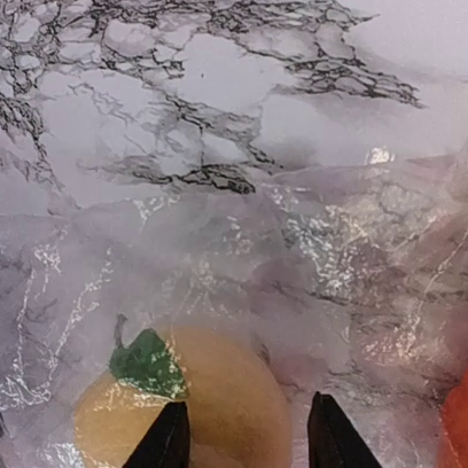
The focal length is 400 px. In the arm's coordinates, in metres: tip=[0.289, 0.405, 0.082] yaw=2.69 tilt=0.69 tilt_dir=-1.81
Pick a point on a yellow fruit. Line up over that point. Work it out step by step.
Yellow fruit: at (226, 387)
Where the gripper would land: (252, 409)
Gap right in the image ≈ -0.008 m
Gap up in the image ≈ 0.006 m
Image right, in the arm's axes = (cos(yaw), sin(yaw)) = (cos(2.69), sin(2.69)) = (-0.900, 0.436)
Image up, in the arm's axes = (-sin(yaw), cos(yaw)) = (-0.436, -0.900)
Move = gap right · image right + gap up · image up = -0.008 · (-0.900, 0.436) + 0.006 · (-0.436, -0.900) = (0.005, -0.009) m
New position = tip + move = (0.289, 0.405) + (0.005, -0.009) = (0.294, 0.396) m
Distance to move = √(0.005² + (-0.009)²) = 0.010 m
Lined up before the move (within 0.02 m)? 0.010 < 0.02, so yes
